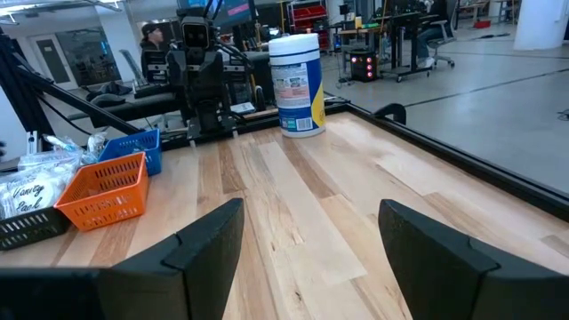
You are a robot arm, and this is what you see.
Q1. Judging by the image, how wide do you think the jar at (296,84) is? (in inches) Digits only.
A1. 4.1

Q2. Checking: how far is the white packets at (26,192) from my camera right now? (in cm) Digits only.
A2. 43.1

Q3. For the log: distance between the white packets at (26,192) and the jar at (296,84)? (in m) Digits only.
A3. 0.492

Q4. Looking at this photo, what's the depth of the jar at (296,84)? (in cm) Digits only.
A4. 59.9

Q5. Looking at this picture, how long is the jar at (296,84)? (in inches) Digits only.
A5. 8.4

